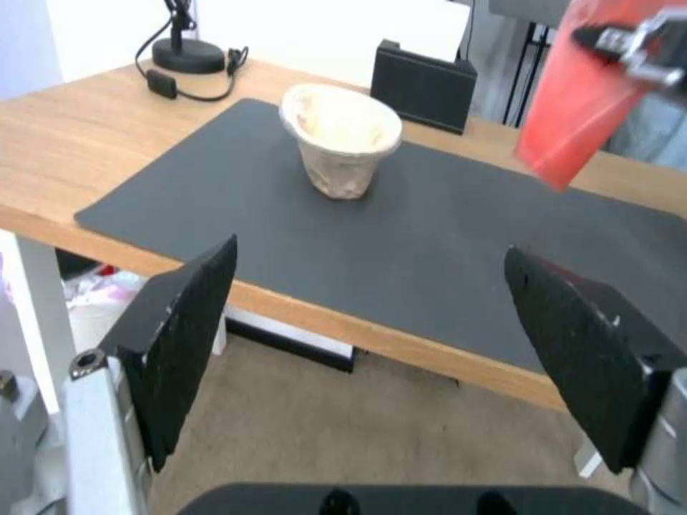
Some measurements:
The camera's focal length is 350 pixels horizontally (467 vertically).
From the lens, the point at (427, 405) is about 146.1 centimeters away.
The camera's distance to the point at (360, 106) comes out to 50.1 centimeters.
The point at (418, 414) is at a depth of 142.7 centimeters.
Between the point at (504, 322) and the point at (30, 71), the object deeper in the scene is the point at (30, 71).
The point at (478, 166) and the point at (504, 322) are 33.7 centimeters apart.
